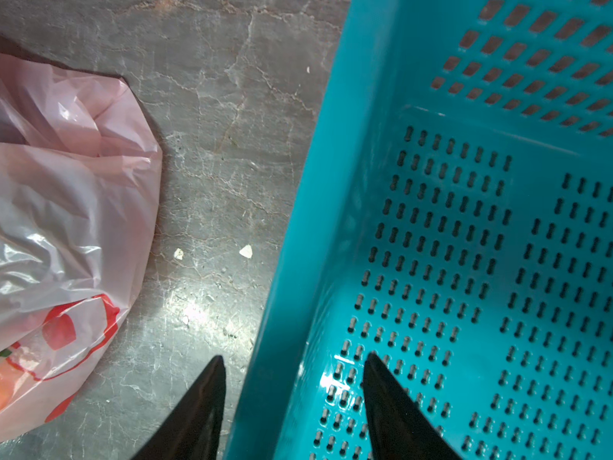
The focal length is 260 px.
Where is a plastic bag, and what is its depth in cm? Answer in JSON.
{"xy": [45, 152], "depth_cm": 13.2}
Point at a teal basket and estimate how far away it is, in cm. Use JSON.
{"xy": [474, 254], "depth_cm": 15.2}
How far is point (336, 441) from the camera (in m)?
0.16
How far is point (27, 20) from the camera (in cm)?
18.4
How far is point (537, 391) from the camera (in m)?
0.15
